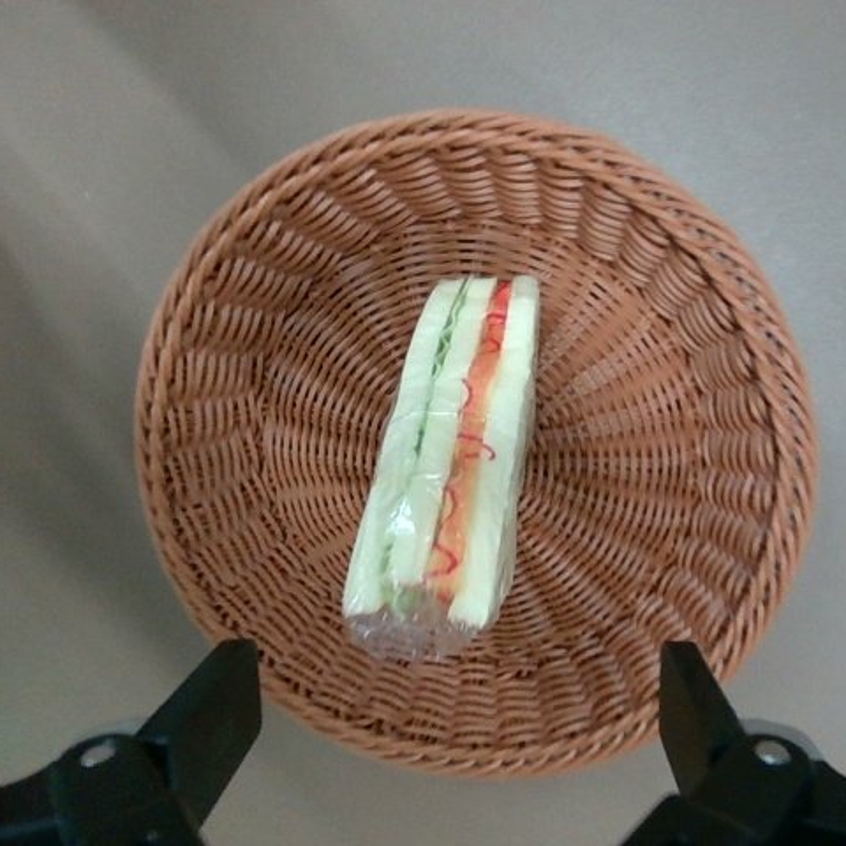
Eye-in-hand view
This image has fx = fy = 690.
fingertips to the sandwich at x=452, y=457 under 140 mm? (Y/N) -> Y
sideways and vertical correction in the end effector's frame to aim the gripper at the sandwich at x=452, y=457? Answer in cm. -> Shift 1.0 cm left and 2.9 cm up.
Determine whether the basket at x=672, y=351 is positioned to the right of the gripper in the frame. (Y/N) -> Y
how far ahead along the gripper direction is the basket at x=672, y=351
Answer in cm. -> 16.0 cm along the approach axis.
